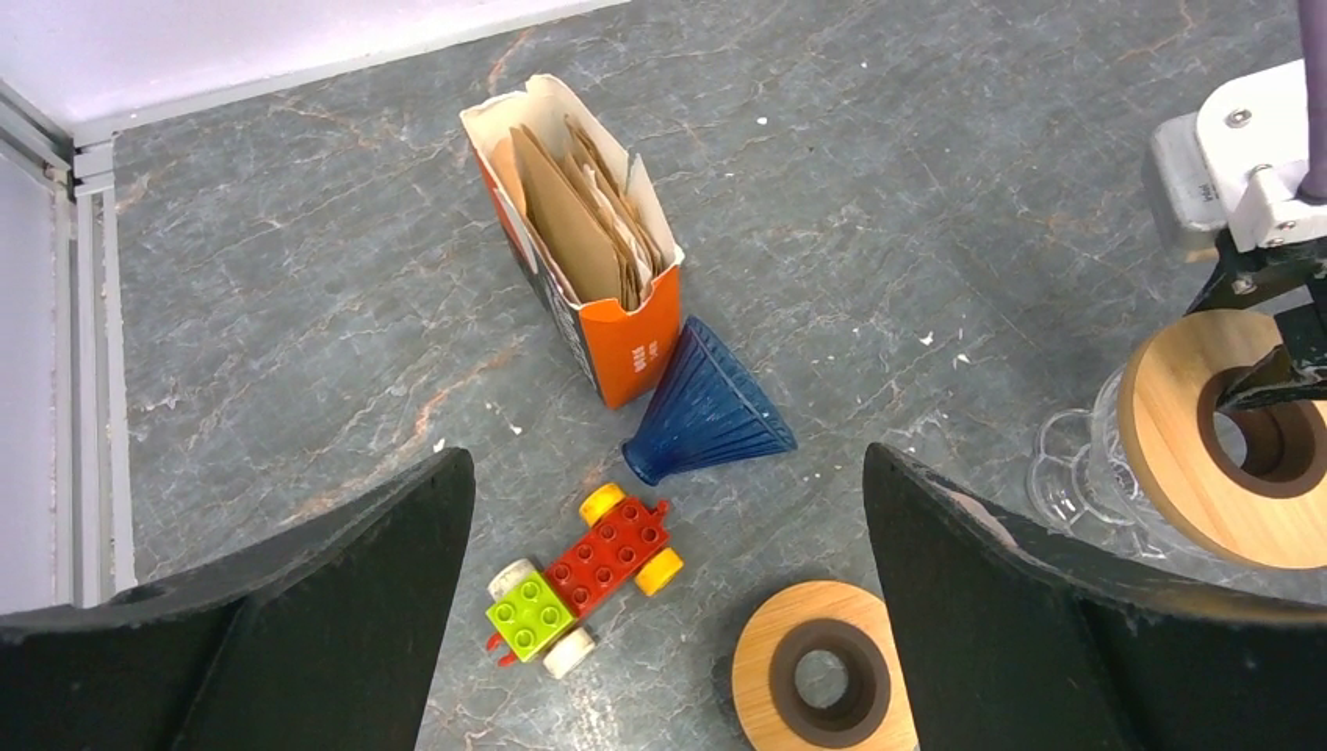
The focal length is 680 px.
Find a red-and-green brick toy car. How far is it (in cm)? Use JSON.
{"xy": [545, 601], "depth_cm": 33.7}
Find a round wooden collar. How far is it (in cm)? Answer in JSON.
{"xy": [1246, 507], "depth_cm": 29.0}
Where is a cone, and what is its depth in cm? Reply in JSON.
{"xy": [711, 423], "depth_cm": 35.4}
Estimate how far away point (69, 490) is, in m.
0.408
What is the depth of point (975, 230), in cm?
46.7
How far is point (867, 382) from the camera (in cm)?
42.7
